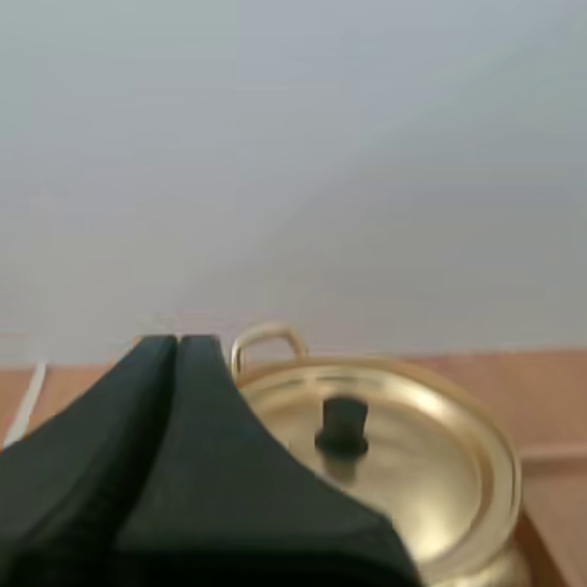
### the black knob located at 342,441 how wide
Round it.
2 cm.

